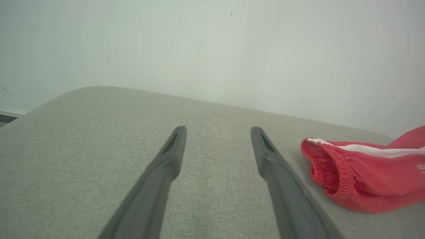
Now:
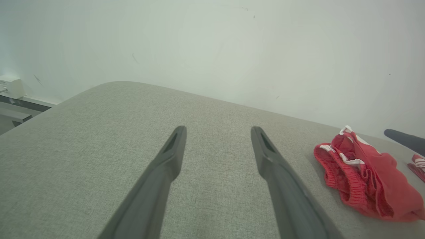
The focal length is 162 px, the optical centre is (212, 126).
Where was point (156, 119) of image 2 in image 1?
[129, 126]
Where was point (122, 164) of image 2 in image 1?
[87, 182]
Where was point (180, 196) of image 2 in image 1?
hidden
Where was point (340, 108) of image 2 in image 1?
[321, 101]
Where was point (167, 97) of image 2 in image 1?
[143, 101]
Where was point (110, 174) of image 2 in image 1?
[73, 195]
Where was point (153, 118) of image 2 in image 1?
[126, 125]
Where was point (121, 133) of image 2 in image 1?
[88, 146]
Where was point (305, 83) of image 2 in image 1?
[286, 79]
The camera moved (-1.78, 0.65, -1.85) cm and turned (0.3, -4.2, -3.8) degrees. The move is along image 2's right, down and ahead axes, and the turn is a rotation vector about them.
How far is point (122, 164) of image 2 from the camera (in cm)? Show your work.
Same point in image 1: (87, 182)
Lens distortion: too large to triangulate
Depth by eye: about 22.4 cm
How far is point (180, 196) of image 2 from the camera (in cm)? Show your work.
Same point in image 1: hidden, so can't triangulate
Depth by eye: about 20.3 cm
